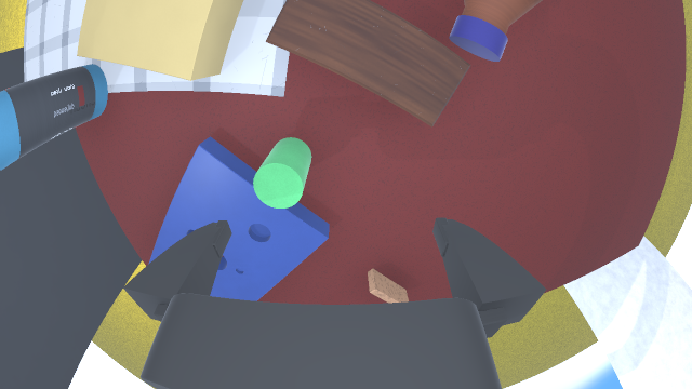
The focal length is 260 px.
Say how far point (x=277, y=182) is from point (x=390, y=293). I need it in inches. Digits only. 6
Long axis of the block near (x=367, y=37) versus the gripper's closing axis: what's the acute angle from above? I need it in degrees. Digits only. 29
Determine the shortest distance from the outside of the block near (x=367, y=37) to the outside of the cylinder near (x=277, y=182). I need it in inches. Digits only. 2
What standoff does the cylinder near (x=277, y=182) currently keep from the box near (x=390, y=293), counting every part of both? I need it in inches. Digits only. 4
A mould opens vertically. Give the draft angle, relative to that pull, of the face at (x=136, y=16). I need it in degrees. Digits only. 90
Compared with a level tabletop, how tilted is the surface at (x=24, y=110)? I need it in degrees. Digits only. 90
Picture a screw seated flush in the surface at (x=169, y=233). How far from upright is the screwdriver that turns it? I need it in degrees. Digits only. 0
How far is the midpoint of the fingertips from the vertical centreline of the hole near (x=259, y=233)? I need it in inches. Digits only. 3
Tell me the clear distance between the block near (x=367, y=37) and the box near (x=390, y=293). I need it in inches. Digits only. 6
